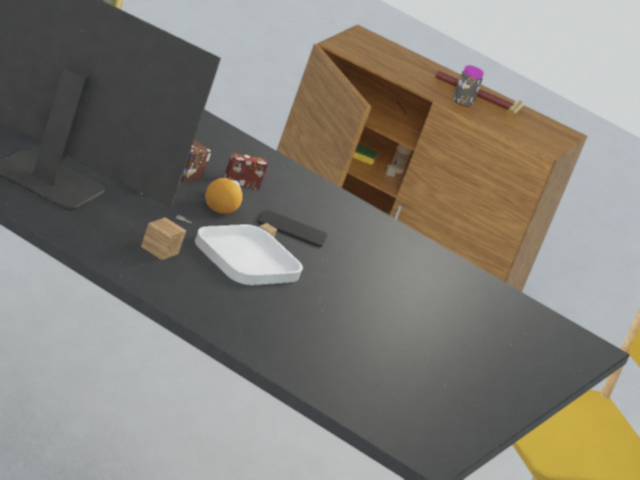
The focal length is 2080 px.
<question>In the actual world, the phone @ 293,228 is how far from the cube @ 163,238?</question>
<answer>1.5 ft.</answer>
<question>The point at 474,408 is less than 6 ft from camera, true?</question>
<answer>No.</answer>
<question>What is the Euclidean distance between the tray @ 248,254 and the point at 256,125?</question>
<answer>10.4 ft.</answer>
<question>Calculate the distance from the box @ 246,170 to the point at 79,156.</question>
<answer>1.6 ft.</answer>
